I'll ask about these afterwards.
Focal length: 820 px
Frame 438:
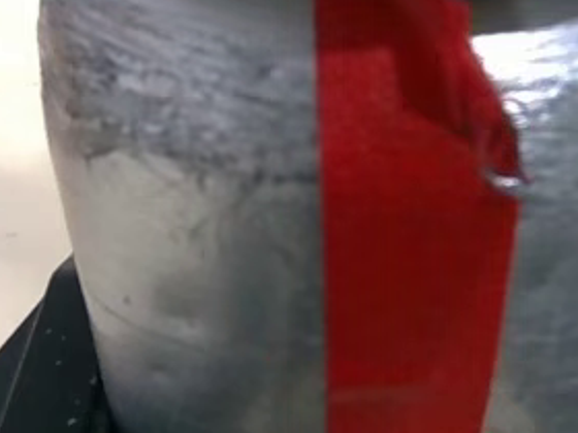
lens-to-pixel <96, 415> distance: 0.06m.
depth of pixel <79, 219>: 0.06m.
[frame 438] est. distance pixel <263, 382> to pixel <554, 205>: 0.02m.
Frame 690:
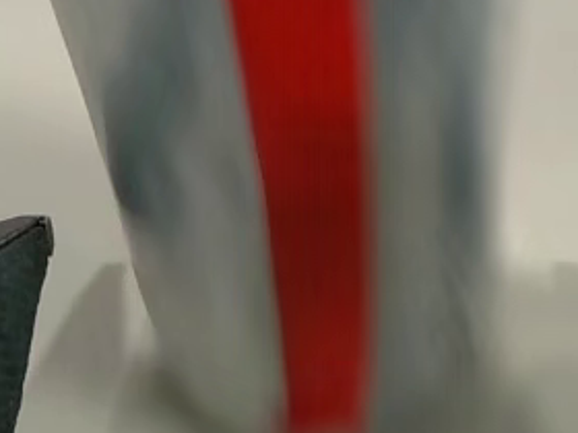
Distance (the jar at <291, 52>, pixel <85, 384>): 0.07m.
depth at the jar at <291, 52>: 0.06m.
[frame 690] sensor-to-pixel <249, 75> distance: 0.06m.
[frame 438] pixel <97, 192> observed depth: 0.06m.
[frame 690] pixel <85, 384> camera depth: 0.12m.
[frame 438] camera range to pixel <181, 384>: 0.06m.
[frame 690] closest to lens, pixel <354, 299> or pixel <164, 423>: Pixel <354, 299>.
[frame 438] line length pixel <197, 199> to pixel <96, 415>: 0.02m.
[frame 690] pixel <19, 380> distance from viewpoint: 0.09m.
